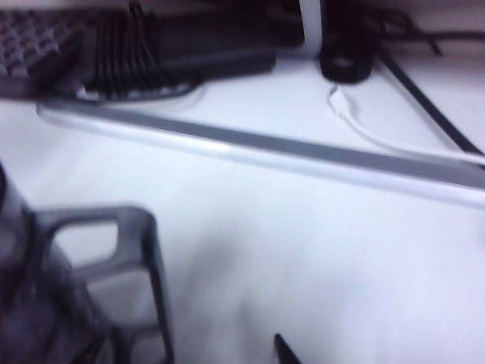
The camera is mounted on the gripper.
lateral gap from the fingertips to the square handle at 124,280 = Left 41 mm
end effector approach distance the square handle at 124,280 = 66 mm
